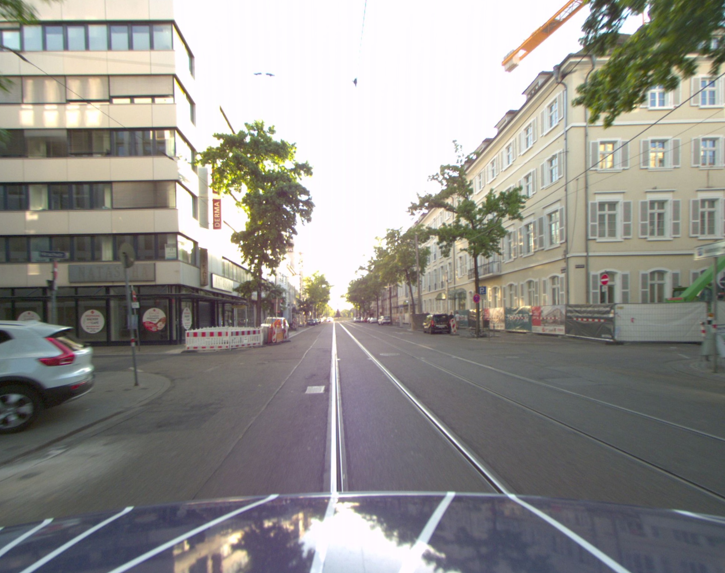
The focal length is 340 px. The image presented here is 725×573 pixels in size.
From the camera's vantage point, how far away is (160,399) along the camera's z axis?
7227mm

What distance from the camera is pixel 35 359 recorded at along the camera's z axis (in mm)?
4793

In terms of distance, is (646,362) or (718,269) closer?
(646,362)

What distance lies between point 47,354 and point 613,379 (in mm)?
12055

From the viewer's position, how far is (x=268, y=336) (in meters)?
21.4

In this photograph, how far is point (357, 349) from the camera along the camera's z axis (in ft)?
55.5

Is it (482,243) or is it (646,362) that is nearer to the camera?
(646,362)

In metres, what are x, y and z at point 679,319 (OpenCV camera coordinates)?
(14.21, 1.61, 16.64)

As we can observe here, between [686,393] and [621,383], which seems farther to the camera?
[621,383]

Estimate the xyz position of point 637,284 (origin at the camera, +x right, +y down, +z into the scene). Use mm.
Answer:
(15754, 69, 21361)

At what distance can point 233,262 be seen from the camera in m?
30.0

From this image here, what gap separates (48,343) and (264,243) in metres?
15.9

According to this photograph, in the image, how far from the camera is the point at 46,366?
15.8 ft

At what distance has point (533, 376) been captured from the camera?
9.41 meters

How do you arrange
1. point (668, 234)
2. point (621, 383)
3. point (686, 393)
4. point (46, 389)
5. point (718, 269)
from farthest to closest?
point (668, 234) > point (718, 269) > point (621, 383) > point (686, 393) > point (46, 389)

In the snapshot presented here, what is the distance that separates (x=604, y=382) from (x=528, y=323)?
669 inches

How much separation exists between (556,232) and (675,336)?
8.86 metres

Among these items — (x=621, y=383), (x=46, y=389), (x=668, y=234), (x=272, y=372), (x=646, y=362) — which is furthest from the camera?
(x=668, y=234)

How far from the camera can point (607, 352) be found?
14.8m

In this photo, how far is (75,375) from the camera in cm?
522

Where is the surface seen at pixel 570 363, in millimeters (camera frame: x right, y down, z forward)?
(6715, 2579, 11612)

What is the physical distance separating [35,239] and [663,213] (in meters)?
36.7

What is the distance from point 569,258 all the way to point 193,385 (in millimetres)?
21562
